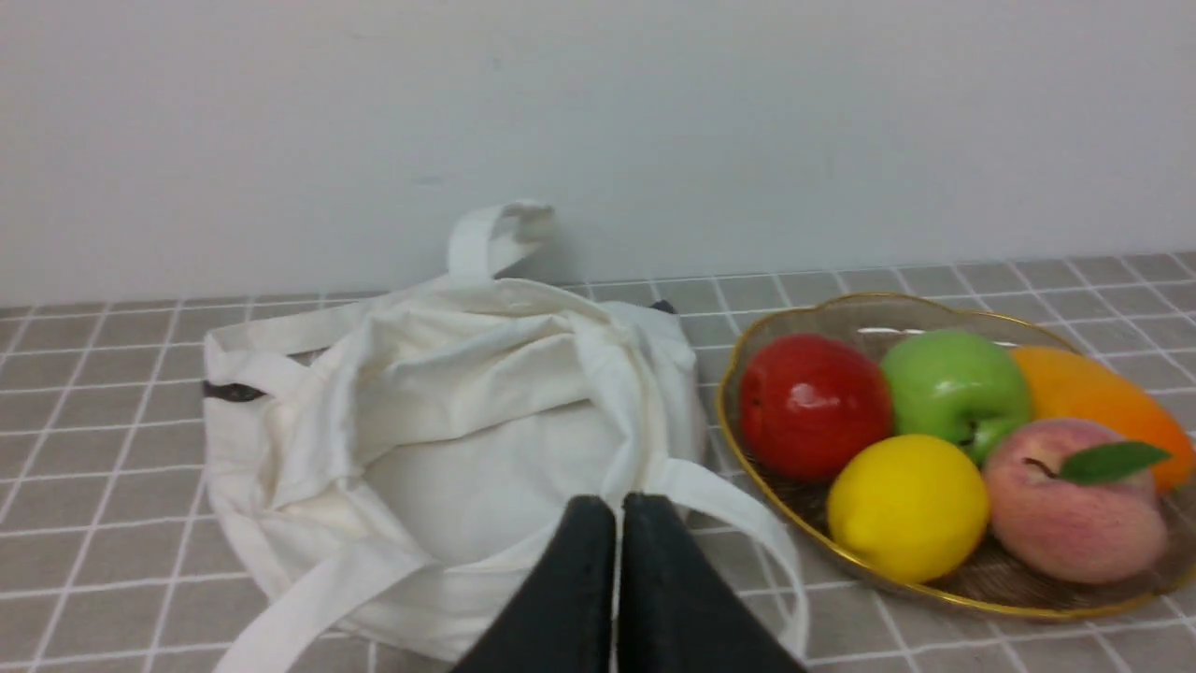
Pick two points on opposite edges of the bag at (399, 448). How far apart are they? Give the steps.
Real span ≈ 25.6 cm
Opposite edges: (207, 488), (694, 388)
Span in pixels = √((694 - 207)² + (488 - 388)²) = 497 px
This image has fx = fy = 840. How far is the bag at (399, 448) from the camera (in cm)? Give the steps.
Distance = focal length × real span / span in pixels = 840 × 25.6 / 497 = 43.3 cm
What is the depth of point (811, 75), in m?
0.560
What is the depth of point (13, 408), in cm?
49.9
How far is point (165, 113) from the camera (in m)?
0.514
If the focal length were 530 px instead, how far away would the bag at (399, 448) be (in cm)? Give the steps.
Distance = focal length × real span / span in pixels = 530 × 25.6 / 497 = 27.3 cm
